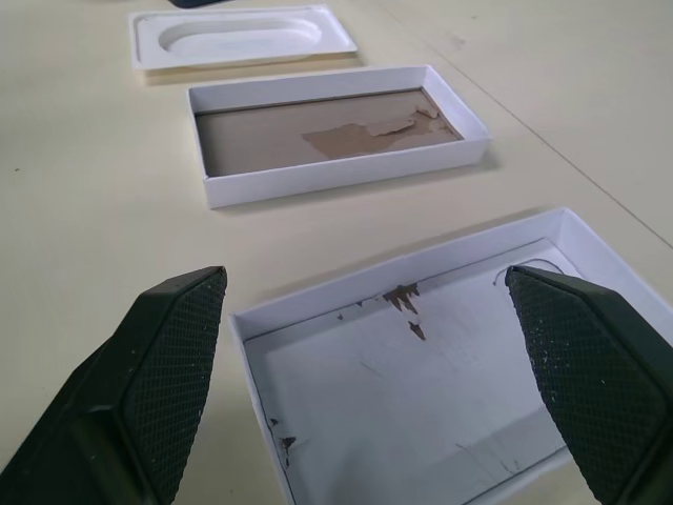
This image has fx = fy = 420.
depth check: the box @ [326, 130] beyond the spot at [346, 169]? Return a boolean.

true

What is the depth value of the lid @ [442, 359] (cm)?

18.9

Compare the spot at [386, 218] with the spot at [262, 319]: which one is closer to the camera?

spot at [262, 319]

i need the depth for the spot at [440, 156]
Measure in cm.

26.3

